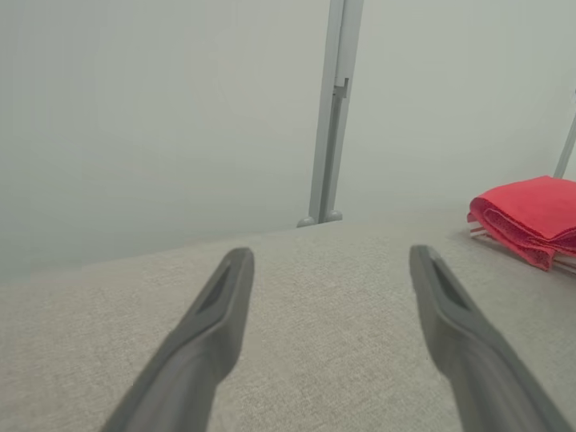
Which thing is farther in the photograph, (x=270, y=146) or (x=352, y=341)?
(x=270, y=146)

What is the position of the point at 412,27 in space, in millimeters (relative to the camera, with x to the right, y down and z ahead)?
(239, -364, 738)

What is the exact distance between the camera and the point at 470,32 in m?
0.808

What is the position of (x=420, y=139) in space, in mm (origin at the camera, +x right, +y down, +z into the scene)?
(295, -173, 850)

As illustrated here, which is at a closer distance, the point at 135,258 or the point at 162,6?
the point at 135,258

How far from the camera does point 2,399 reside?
0.187 metres

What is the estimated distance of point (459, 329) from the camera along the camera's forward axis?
73 mm

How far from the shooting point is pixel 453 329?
74mm

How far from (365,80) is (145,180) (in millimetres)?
429

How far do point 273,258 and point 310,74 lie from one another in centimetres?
43.4

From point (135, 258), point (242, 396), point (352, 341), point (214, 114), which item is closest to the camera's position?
point (242, 396)

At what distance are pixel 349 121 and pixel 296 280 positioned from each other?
1.698 ft

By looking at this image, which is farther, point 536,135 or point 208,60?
point 536,135

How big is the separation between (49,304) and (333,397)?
0.627 feet

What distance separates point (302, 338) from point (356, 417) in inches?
2.36

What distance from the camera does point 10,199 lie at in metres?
0.504

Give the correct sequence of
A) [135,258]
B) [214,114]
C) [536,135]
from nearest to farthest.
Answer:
[135,258] < [214,114] < [536,135]

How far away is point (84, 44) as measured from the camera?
0.493 meters

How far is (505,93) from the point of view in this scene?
0.925 meters

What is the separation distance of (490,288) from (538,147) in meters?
1.009

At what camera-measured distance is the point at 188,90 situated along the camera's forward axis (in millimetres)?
573

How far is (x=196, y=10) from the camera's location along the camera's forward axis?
1.789 ft

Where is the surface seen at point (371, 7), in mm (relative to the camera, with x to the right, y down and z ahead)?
(148, -369, 687)
